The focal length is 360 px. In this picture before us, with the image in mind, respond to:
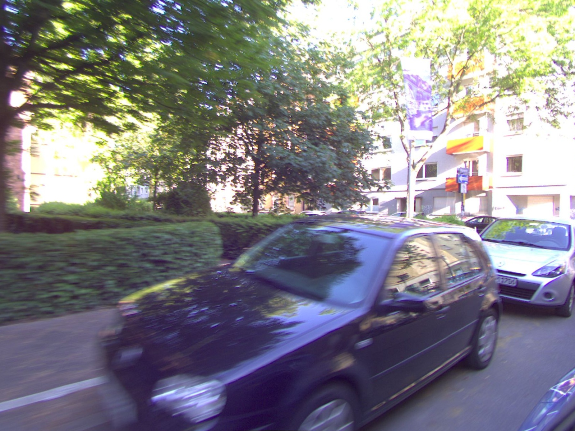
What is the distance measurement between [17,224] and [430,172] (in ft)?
106

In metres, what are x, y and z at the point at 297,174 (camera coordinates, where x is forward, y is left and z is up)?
(10.78, -0.29, 1.21)

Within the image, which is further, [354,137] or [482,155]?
[482,155]

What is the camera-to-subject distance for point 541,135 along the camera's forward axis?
24072 mm

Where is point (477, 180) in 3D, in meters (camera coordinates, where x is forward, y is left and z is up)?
(25.90, -13.50, 2.43)

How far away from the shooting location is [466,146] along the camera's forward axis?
2641cm

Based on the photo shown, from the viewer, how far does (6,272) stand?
385cm

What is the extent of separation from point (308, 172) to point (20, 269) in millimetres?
7898

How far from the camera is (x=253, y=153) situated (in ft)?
41.8

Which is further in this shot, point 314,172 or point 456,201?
point 456,201

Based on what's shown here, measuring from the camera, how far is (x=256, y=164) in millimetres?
14501

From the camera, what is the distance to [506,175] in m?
25.6

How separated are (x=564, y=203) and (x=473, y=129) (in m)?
7.76

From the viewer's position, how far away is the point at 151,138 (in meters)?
14.8

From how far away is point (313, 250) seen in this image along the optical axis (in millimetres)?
4000

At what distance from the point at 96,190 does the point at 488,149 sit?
26187 mm

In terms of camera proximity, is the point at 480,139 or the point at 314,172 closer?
the point at 314,172

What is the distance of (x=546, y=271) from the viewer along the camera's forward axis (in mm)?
5574

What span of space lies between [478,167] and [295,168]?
2463cm

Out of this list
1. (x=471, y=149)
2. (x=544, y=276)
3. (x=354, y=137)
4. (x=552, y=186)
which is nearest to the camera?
(x=544, y=276)

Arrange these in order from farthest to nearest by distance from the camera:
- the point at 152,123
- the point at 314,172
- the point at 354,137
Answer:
the point at 354,137 > the point at 314,172 > the point at 152,123

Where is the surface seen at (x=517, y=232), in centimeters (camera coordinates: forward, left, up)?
(755, -474, -34)

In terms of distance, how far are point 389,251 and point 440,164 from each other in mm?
27612
